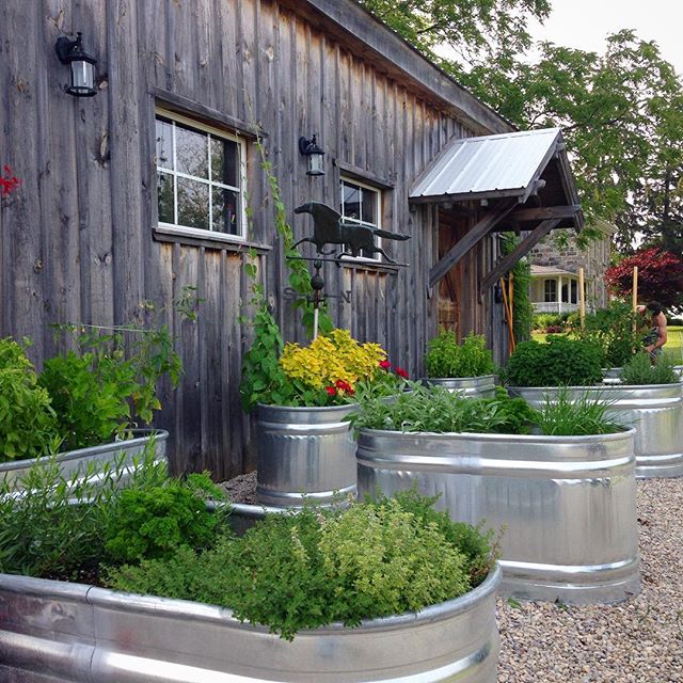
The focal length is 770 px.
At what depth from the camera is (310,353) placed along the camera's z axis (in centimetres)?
495

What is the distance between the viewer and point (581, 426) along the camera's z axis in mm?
3398

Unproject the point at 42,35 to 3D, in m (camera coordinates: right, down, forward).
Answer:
(-1.52, -1.55, 3.90)

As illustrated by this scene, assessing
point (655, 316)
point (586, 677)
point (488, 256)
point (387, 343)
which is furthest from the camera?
point (488, 256)

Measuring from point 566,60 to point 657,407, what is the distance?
1223 cm

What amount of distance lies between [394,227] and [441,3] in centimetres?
988

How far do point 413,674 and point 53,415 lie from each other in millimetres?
1908

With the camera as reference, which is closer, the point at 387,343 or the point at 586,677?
the point at 586,677

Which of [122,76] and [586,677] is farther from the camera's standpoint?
[122,76]

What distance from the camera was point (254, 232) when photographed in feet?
18.2

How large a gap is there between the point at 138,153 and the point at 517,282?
25.0 feet

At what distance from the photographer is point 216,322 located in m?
5.15

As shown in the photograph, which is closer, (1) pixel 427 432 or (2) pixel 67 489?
(2) pixel 67 489

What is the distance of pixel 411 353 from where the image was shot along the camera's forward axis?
7852 mm

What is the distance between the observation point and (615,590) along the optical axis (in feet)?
10.5

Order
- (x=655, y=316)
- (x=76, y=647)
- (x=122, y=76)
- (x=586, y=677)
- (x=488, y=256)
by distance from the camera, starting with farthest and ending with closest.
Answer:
(x=488, y=256) > (x=655, y=316) > (x=122, y=76) > (x=586, y=677) > (x=76, y=647)

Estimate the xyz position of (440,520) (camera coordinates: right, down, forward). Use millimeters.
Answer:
(273, 494, 2121)

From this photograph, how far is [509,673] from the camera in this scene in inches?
102

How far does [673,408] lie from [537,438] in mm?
3222

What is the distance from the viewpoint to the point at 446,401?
3543 millimetres

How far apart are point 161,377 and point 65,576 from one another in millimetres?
2641

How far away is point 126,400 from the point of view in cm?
432

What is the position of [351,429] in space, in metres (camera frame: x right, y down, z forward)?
(0.05, 0.41, 3.60)
